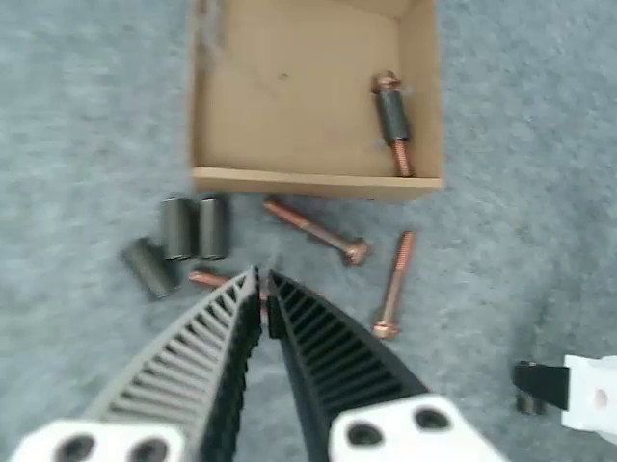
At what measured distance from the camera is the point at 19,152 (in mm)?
231

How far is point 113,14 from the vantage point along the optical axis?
0.253 m

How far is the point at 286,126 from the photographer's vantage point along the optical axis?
276 mm

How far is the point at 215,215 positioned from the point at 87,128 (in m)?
0.086

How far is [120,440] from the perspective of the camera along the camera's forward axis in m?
0.071

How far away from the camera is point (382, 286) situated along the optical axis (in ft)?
0.903

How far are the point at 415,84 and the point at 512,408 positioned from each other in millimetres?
225

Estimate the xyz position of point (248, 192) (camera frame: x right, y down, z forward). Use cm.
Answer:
(-3.0, -2.1, 25.5)

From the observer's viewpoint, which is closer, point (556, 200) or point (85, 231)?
point (85, 231)

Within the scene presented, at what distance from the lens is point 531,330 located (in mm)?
306

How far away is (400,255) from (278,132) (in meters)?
0.109

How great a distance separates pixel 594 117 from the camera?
14.95 inches

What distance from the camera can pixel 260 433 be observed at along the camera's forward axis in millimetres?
244

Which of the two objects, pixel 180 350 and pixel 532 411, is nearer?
pixel 180 350

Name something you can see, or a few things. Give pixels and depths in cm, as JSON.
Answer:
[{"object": "box", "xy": [318, 181], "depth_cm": 23.6}]

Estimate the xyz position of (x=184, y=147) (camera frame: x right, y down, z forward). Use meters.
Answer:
(-0.067, -0.047, 0.255)

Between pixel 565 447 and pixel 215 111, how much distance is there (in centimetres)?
32.8

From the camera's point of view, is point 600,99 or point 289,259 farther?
point 600,99
